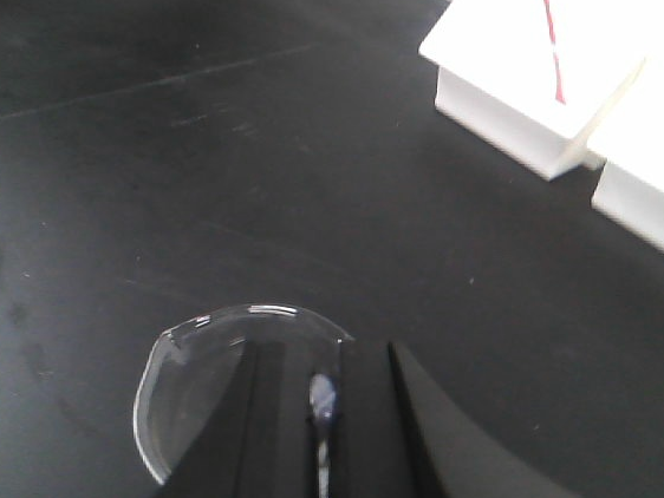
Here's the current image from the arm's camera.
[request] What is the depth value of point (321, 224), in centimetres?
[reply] 40.3 cm
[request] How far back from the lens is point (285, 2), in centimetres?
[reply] 66.3 cm
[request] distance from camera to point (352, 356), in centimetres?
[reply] 10.3 cm
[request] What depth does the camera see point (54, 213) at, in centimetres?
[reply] 38.4 cm
